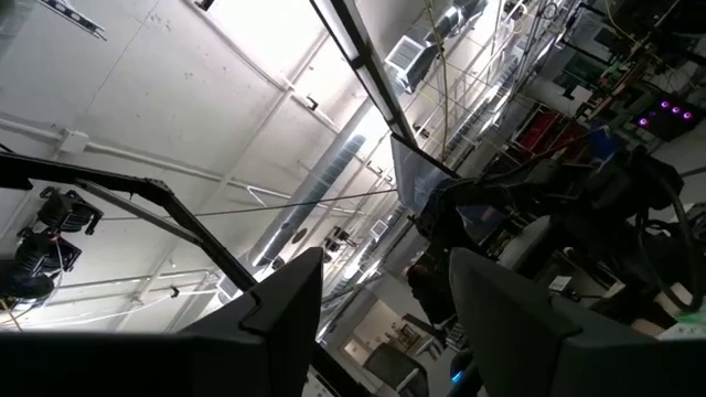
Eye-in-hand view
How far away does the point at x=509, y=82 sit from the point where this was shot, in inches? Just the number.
216.4
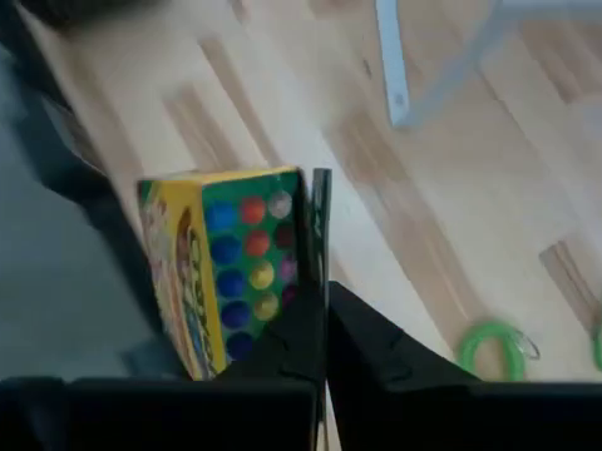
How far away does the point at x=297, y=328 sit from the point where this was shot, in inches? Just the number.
3.0
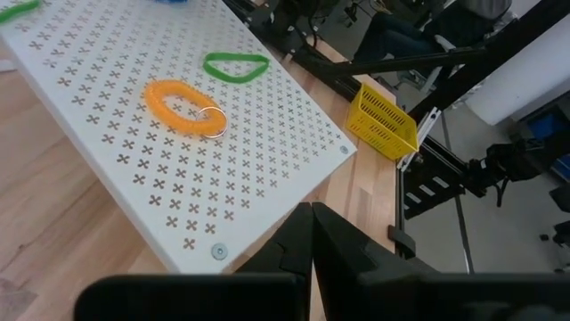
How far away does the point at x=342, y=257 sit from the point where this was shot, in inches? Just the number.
2.6
